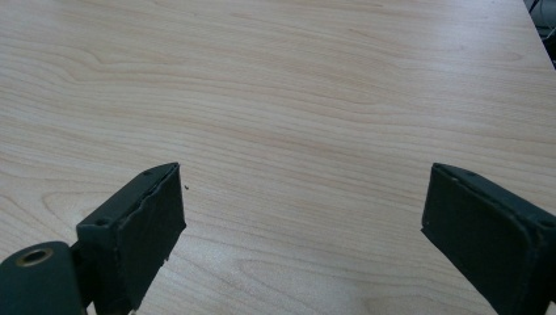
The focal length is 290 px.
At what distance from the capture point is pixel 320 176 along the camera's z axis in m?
0.160

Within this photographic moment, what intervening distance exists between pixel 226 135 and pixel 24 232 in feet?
0.376

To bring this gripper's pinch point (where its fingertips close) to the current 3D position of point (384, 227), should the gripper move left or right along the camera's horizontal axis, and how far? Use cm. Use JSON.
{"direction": "right", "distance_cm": 4.4}

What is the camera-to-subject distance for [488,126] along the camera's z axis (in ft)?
0.591

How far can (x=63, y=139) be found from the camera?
7.12 inches

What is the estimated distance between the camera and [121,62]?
23.3cm

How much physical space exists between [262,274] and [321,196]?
1.98 inches

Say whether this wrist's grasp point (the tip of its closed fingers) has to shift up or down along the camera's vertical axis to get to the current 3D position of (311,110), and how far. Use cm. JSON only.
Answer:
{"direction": "up", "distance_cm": 3.8}

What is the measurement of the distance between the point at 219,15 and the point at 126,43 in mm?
91

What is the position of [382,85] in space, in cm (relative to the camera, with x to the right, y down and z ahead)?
(7.6, -5.2, 20.7)

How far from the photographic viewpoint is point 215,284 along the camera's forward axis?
0.126 m

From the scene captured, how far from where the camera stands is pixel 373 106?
19.4cm

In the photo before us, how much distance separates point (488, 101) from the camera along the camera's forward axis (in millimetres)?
195

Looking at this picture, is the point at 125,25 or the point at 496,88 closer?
the point at 496,88

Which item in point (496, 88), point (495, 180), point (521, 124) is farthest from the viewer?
point (496, 88)

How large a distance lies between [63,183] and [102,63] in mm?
118

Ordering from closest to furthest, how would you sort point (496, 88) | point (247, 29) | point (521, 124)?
point (521, 124), point (496, 88), point (247, 29)

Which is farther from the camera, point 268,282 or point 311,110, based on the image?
point 311,110

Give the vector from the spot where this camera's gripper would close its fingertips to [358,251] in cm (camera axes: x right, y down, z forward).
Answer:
(2.9, 3.8, 2.1)

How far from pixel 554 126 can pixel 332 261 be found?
0.561ft

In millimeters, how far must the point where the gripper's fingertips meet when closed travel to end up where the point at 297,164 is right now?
53

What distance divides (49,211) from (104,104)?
0.277ft

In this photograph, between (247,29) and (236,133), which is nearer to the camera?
(236,133)

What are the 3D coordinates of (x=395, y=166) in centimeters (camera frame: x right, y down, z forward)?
(6.8, 0.5, 16.3)

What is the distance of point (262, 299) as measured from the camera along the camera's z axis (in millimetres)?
121

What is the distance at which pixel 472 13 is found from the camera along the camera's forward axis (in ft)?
0.888

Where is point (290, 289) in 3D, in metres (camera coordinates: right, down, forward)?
(0.006, 0.058, 0.124)
